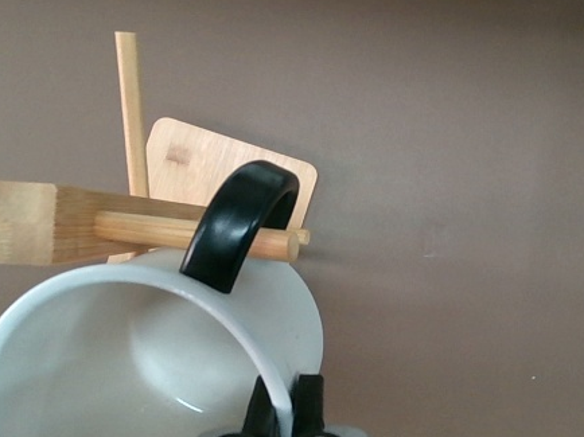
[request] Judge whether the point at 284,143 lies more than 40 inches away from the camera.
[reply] no
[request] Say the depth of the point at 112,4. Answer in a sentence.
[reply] Its depth is about 19.8 inches.
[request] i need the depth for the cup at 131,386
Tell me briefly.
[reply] 7.8 inches, roughly.
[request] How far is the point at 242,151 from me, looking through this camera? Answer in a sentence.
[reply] The depth is 19.2 inches.
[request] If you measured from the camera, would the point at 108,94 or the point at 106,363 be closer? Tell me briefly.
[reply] Going with the point at 106,363.
